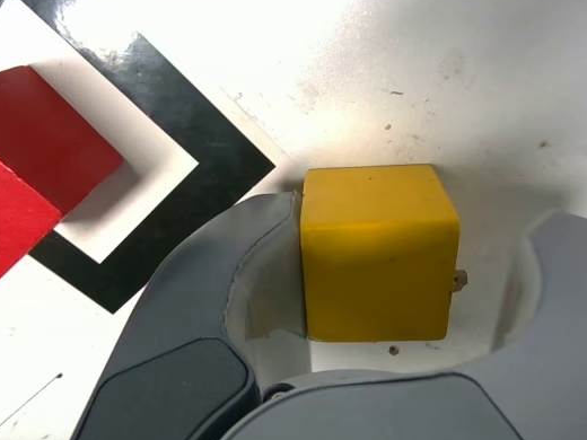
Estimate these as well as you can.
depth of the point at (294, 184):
14.9cm.
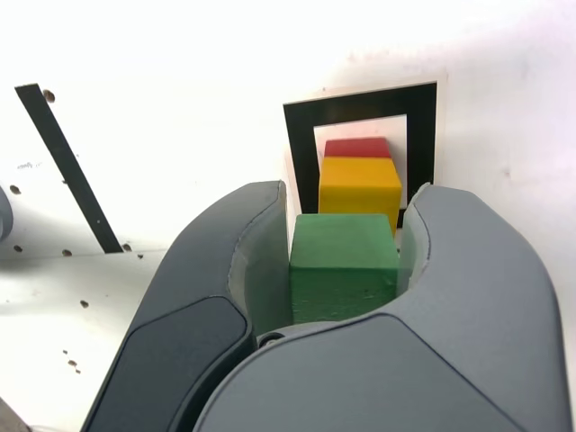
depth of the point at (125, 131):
25.8cm.
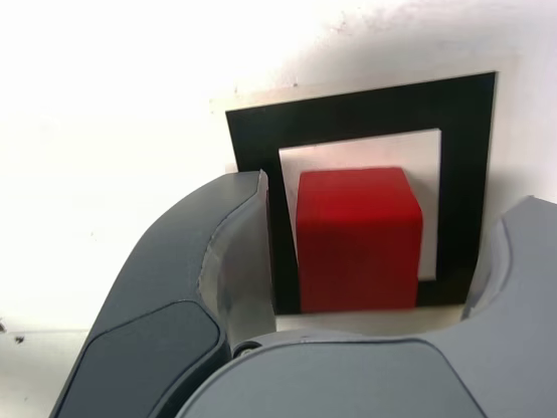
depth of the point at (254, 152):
15.8cm.
